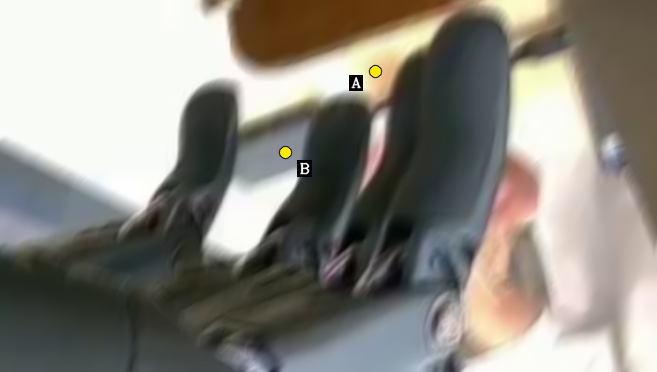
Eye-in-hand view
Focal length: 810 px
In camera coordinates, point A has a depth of 44.2 centimetres.
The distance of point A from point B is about 7.4 centimetres.
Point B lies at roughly 47.5 centimetres from the camera.
